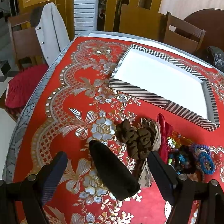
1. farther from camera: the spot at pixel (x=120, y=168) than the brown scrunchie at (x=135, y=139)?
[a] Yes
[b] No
[b] No
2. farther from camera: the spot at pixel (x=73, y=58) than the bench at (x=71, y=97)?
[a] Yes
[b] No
[a] Yes
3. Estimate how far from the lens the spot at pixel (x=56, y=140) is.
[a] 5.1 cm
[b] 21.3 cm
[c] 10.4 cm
[b] 21.3 cm
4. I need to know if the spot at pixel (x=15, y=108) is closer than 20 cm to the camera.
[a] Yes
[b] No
[b] No
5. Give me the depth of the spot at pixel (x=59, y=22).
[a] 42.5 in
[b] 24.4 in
[b] 24.4 in
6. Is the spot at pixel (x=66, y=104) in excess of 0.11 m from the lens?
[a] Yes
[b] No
[a] Yes
